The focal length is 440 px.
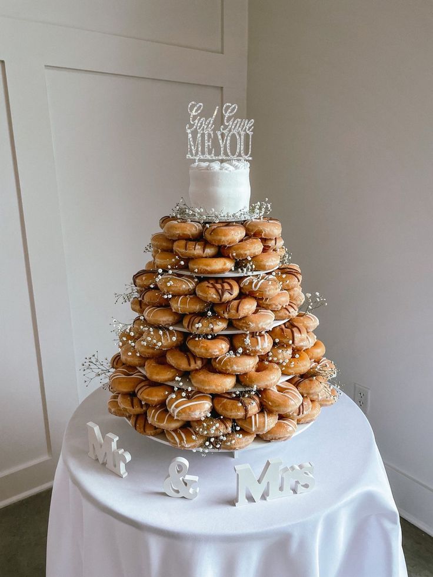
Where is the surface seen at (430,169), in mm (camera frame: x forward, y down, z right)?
(1606, -438, 786)

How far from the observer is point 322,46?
1897 mm

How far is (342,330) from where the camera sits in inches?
81.2

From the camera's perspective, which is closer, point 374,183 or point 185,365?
point 185,365

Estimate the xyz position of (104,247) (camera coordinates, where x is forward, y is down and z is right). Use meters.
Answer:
(2.12, -0.20, -0.54)

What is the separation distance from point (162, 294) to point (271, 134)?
1.39 meters

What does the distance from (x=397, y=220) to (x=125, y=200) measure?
1231 millimetres

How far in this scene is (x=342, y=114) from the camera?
187 centimetres

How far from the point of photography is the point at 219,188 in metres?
1.17

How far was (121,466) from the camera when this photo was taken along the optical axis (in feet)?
3.60

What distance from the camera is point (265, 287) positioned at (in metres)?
1.10

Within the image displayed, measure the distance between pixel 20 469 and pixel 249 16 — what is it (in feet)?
8.26

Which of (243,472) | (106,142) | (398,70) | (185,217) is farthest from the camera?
(106,142)

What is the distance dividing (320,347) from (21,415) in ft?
4.97

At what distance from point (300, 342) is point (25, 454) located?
1626mm

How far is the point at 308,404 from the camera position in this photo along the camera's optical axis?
1173mm

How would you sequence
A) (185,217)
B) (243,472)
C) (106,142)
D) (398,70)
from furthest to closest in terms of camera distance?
(106,142) > (398,70) > (185,217) > (243,472)

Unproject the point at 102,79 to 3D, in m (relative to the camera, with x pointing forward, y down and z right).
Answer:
(1.93, -0.92, -0.50)

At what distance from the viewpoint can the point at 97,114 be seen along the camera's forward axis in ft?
6.43

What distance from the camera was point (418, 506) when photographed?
6.20 ft

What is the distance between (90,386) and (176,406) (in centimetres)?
134

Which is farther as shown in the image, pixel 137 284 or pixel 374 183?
pixel 374 183

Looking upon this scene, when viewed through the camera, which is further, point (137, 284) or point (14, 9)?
point (14, 9)
